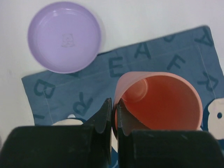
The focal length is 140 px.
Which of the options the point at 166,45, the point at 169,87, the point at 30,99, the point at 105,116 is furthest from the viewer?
the point at 166,45

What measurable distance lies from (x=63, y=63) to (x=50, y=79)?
57 mm

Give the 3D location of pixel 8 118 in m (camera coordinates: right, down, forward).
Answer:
(-0.293, 0.095, 0.376)

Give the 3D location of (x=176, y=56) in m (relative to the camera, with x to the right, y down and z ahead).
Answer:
(0.188, -0.082, 0.408)

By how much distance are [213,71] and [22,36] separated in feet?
1.889

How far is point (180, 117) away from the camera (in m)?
0.149

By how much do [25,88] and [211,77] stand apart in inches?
21.58

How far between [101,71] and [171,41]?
230mm

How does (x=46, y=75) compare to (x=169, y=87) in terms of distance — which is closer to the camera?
(x=169, y=87)

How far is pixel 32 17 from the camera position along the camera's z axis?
1.275 feet

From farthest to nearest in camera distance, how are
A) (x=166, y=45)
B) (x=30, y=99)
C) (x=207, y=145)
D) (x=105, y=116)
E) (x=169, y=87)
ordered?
(x=166, y=45) → (x=30, y=99) → (x=169, y=87) → (x=105, y=116) → (x=207, y=145)

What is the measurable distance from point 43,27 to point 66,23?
0.069 meters

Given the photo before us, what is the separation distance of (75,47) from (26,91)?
0.185 metres

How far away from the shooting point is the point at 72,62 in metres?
0.389

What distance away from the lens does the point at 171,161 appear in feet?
0.093

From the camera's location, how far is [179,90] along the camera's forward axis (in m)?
0.145

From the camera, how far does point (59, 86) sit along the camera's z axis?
386 mm

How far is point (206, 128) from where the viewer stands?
0.405 meters

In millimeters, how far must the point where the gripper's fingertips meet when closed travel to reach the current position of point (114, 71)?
253

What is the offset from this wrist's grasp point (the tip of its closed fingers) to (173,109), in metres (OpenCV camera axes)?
(0.070, 0.011, 0.012)

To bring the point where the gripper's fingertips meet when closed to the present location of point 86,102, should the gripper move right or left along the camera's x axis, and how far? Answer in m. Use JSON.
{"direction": "left", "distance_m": 0.079}

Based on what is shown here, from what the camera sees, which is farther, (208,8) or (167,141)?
(208,8)

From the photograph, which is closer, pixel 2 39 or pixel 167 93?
pixel 167 93

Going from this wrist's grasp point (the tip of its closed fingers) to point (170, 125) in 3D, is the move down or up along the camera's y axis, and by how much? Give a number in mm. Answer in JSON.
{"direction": "down", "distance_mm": 28}

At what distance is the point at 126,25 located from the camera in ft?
1.325

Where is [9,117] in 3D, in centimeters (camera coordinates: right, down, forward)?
(-29.0, 9.3, 37.6)

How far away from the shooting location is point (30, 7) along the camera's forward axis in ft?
1.277
